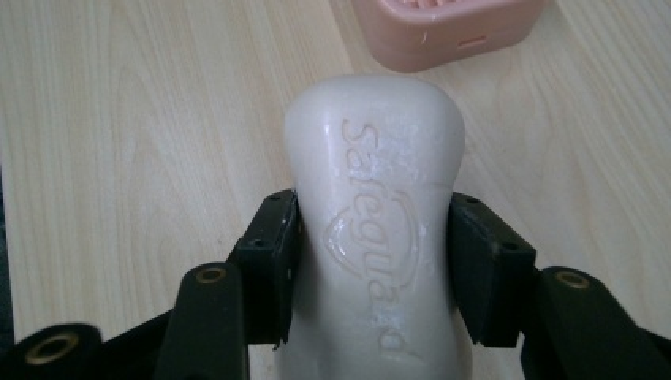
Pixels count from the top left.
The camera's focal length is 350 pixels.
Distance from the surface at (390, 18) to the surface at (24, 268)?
0.195 metres
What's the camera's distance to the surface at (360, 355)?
0.066 metres
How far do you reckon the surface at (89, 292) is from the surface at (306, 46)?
0.153 metres
